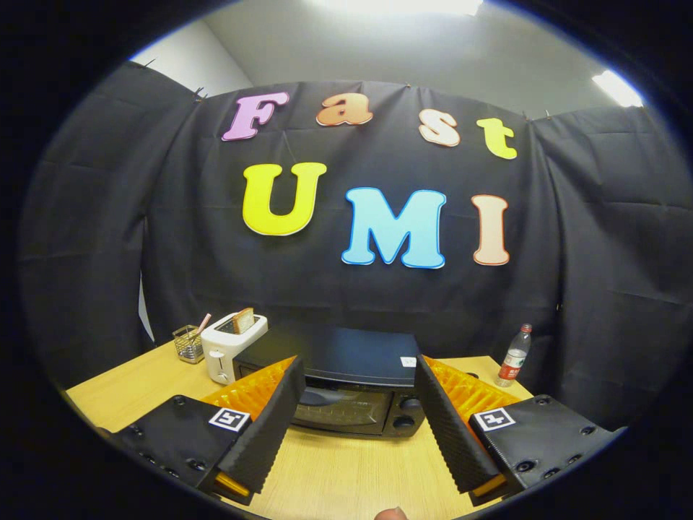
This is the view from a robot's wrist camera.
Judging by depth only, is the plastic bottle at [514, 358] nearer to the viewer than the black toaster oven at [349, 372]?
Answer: no
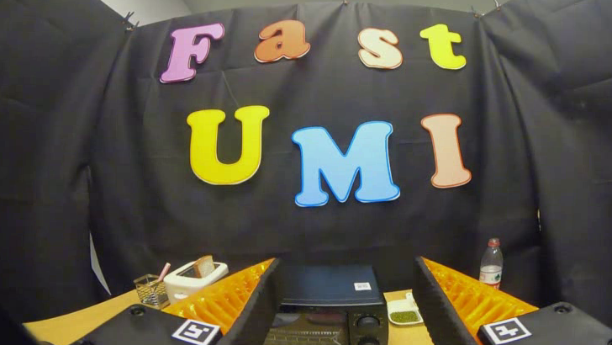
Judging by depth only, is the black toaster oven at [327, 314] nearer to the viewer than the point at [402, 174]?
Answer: yes
